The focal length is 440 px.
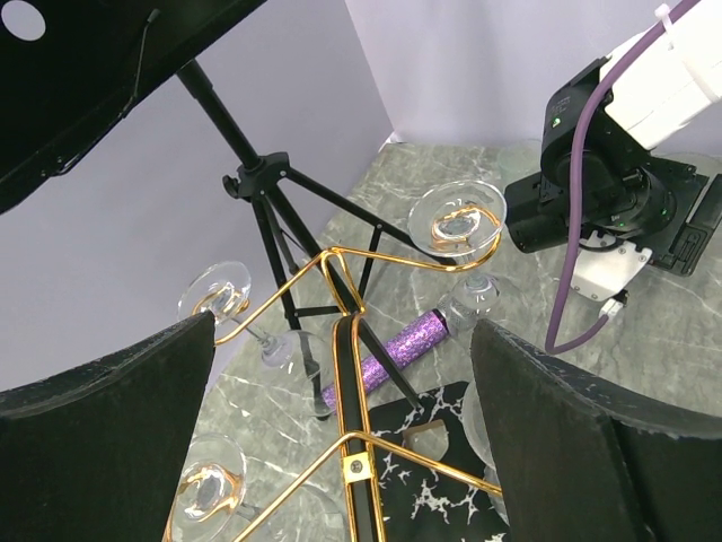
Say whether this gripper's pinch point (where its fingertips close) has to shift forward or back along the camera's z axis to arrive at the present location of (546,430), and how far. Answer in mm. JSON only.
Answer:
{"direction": "back", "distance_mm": 60}

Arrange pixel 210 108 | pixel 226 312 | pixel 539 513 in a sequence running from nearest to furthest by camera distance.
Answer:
1. pixel 539 513
2. pixel 226 312
3. pixel 210 108

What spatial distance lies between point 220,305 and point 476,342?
0.266 meters

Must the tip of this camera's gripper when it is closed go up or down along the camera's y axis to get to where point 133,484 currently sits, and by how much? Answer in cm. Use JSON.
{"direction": "down", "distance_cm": 2.9}

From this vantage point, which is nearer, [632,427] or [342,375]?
[632,427]

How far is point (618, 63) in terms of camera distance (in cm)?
29.2

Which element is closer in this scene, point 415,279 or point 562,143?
point 562,143

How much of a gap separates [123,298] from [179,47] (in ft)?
1.209

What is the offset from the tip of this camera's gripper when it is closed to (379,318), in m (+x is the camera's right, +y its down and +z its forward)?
(0.036, 0.049, 0.508)

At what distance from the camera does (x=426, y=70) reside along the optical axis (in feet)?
2.599

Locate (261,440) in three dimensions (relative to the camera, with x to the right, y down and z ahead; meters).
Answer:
(-0.135, 0.229, 0.604)

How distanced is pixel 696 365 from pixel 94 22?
24.58 inches

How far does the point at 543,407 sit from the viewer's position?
0.090 meters

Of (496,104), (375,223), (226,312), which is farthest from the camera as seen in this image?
(496,104)

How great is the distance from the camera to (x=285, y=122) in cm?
72.5

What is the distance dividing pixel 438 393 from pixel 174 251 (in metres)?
0.407

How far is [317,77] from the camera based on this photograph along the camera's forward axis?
0.755 meters

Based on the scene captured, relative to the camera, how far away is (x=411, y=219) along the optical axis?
0.328 metres

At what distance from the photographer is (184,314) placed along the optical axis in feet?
1.181

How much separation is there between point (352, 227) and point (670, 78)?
0.575 metres

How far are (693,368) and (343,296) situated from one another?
15.36 inches

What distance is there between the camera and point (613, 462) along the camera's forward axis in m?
0.066

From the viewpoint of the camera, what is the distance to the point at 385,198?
82.6cm

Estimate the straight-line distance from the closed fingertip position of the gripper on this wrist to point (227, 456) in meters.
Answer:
0.189

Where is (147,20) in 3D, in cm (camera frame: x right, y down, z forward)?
(-15.3, -18.2, 31.5)

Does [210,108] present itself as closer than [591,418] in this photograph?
No

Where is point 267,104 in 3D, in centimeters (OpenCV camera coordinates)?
(-14.4, -26.5, 69.0)
